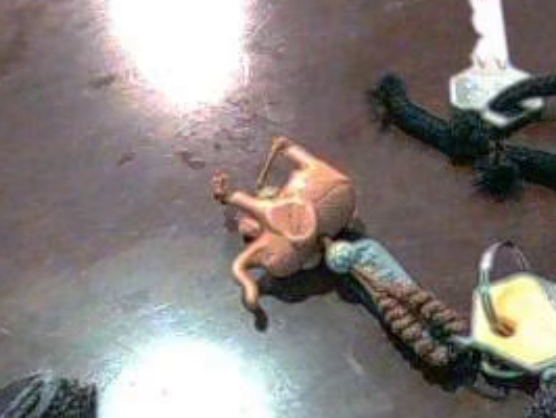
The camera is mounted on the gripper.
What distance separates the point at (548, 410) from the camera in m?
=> approximately 0.103 metres
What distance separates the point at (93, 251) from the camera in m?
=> approximately 0.202 metres
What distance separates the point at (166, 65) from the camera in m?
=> approximately 0.241 metres
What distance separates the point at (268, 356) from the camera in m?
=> approximately 0.177 metres
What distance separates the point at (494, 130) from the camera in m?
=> approximately 0.208 metres
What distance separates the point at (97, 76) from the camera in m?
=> approximately 0.240 metres
